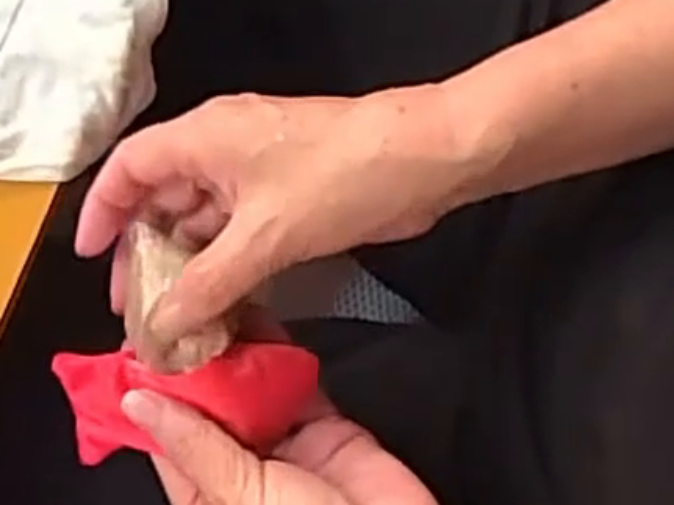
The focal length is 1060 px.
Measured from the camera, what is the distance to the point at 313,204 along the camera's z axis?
0.351 metres

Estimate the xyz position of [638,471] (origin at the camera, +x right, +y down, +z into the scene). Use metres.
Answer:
(0.091, 0.066, 0.344)

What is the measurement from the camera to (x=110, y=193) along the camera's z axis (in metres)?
0.397

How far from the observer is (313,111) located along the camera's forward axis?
1.186 feet

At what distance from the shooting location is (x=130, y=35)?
0.421 metres

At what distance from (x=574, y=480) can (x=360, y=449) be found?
7.5cm

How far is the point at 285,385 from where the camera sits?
39.7 cm

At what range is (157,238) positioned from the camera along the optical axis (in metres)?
0.391

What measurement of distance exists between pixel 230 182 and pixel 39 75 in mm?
109

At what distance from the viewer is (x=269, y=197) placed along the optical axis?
353 millimetres

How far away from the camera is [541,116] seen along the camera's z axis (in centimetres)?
35.9

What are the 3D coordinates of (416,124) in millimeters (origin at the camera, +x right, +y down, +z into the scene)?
(26, -43, 355)

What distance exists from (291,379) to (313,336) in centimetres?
10.5

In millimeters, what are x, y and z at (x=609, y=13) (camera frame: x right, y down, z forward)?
(94, -84, 378)

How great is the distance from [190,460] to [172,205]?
0.314 feet

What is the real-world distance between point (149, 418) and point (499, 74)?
6.87 inches

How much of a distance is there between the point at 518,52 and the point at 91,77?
167mm

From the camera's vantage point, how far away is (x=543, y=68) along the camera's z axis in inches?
14.41
